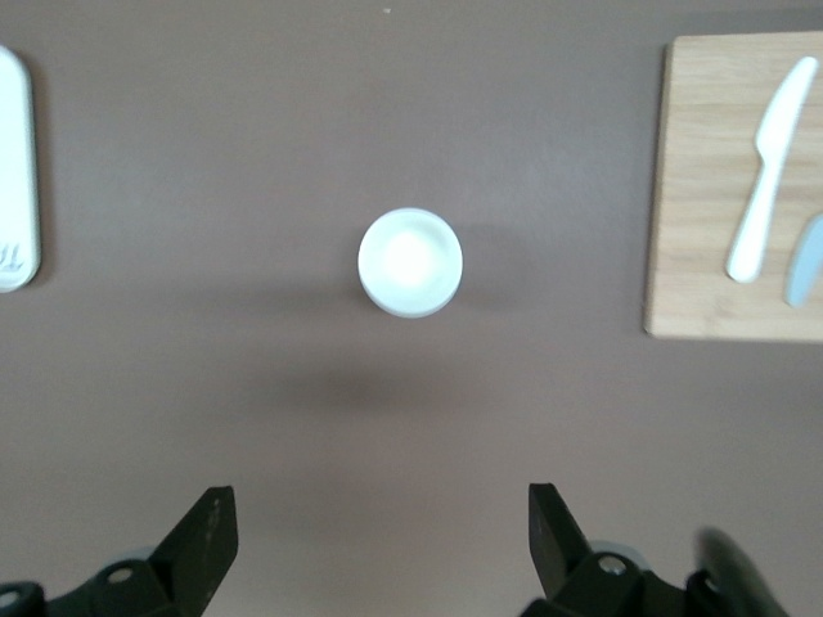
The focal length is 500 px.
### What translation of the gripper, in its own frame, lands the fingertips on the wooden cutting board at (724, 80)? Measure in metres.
0.254 m right, 0.212 m up and 0.243 m forward.

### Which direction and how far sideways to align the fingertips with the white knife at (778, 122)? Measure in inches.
11.6 in right.

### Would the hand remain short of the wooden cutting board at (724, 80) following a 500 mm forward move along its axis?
No.

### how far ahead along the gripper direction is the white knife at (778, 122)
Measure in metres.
Roughly 0.237 m.

